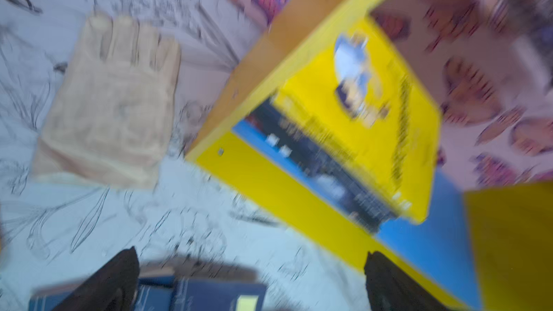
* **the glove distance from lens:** 31.1 centimetres.
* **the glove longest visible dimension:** 23.9 centimetres.
